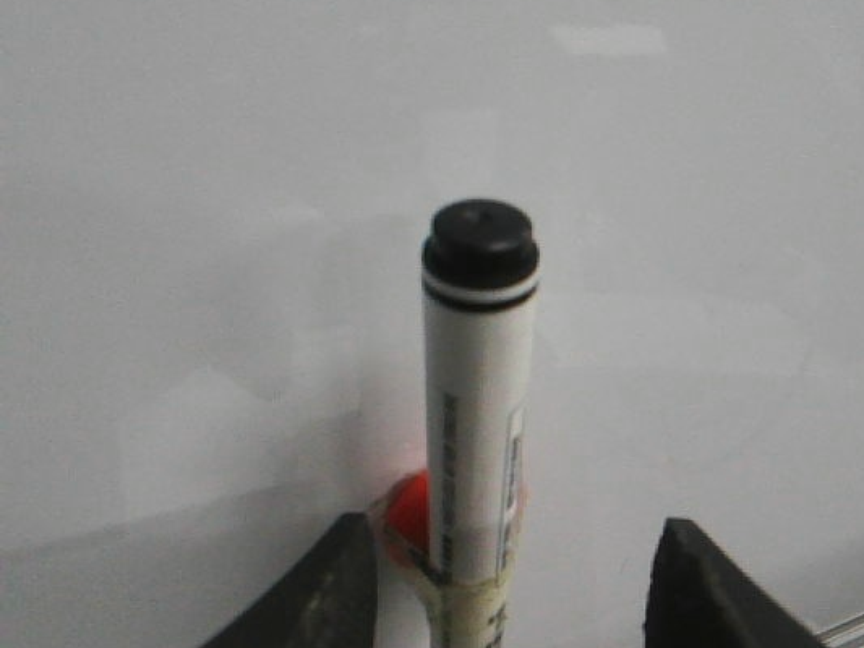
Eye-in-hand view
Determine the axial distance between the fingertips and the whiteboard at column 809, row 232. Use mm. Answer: 75
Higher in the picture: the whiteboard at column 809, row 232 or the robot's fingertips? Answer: the whiteboard at column 809, row 232
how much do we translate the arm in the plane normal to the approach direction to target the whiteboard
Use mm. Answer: right: 65, up: 33
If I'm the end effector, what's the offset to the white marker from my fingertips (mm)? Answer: left: 6, up: 16, forward: 5
